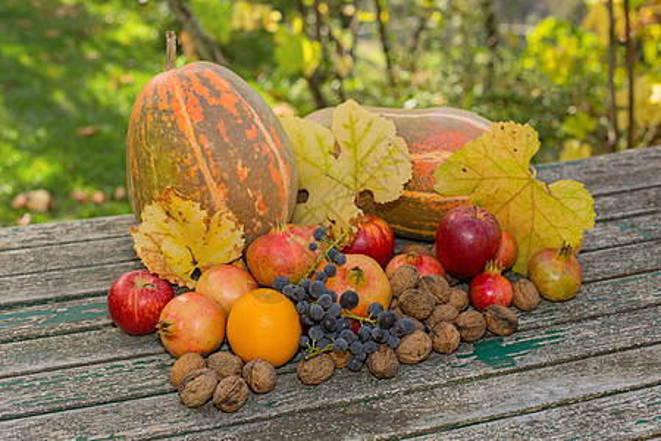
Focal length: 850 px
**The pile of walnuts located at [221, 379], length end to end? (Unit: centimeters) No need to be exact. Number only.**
10

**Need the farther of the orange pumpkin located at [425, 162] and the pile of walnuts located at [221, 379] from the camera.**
orange pumpkin

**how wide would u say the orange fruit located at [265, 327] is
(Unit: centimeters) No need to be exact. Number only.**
8

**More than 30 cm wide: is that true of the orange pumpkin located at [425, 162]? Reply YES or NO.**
NO

